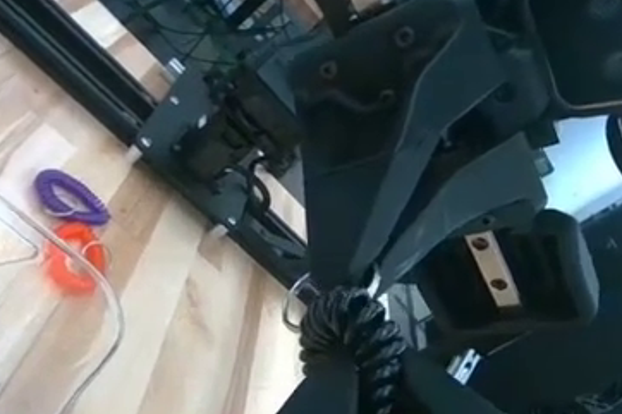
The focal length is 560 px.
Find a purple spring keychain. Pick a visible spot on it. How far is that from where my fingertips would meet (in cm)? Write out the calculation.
Where the fingertips would meet: pixel (376, 376), depth: about 11.0 cm
Purple spring keychain: pixel (55, 181), depth: about 41.3 cm
Ahead = object depth - fingertip depth = 41.3 - 11.0 = 30.3 cm
Right of the fingertips: about -21.1 cm
Down from the fingertips: about -9.2 cm
Straight-line distance = sqrt(ahead^2 + right^2 + down^2) = sqrt(30.3^2 + (-21.1)^2 + (-9.2)^2) = 38.1 cm
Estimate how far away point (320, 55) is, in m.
0.143
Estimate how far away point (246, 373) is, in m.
0.477
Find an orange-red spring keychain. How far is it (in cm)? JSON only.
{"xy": [74, 232], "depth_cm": 40.3}
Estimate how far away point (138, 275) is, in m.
0.436
